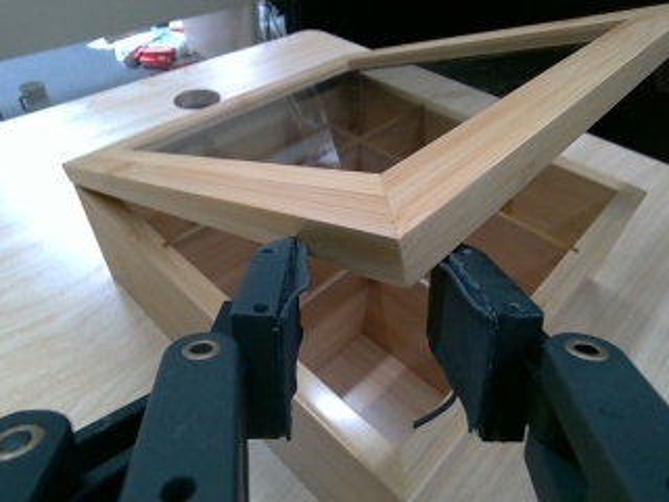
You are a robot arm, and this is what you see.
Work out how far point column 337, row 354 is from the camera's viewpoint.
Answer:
9.8 inches
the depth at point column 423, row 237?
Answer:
3.5 inches
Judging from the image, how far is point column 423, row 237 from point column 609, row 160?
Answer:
16.3 inches
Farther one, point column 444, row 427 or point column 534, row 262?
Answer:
Point column 534, row 262
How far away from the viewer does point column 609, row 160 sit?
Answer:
16.5 inches
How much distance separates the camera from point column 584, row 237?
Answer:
9.0 inches
